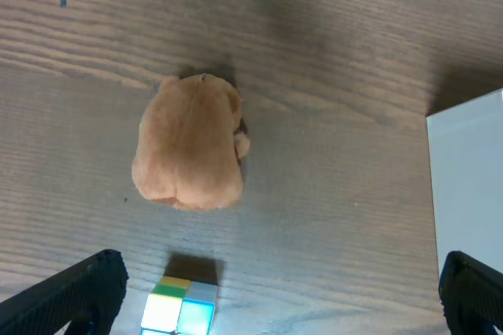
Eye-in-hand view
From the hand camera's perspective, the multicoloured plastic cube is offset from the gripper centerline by 145mm down.
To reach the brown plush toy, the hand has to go left.
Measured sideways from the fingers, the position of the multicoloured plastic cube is 75mm to the left.
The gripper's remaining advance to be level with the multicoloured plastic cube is 105mm.
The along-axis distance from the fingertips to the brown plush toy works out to 137mm.
